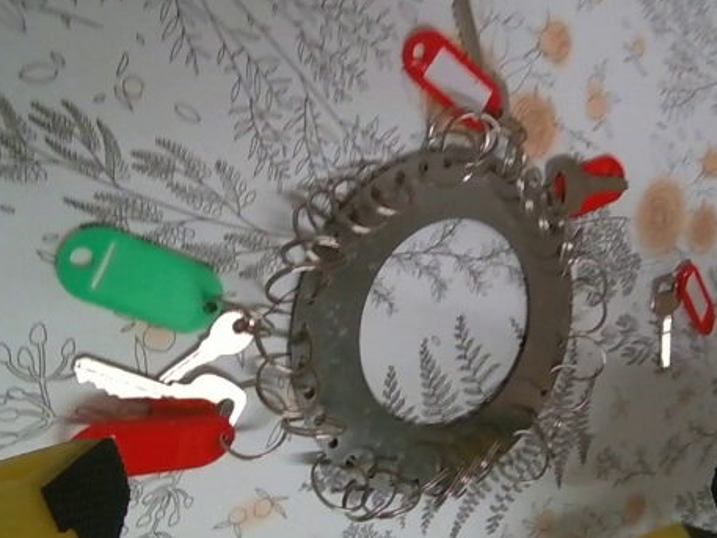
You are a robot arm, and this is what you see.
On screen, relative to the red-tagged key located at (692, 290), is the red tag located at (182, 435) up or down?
down
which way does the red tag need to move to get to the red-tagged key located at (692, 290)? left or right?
right
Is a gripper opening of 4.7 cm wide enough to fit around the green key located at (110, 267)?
yep
